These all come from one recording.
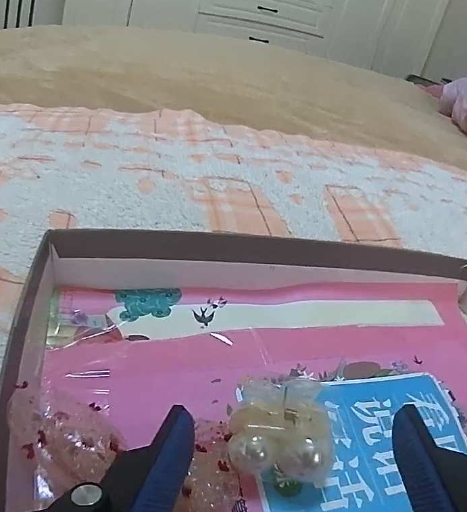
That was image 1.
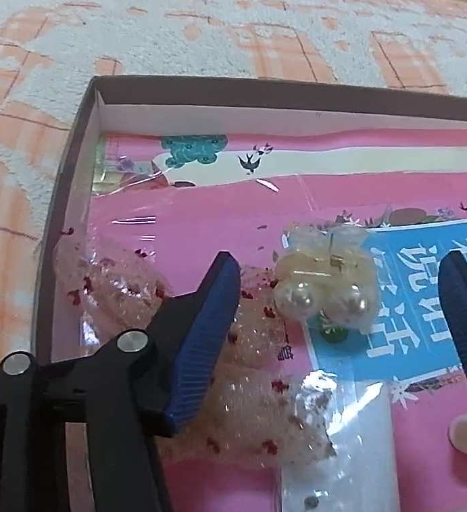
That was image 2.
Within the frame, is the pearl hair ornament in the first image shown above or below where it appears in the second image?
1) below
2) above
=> 1
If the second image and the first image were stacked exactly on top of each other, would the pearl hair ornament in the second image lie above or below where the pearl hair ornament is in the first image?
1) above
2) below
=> 1
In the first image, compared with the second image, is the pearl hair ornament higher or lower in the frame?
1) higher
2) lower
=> 2
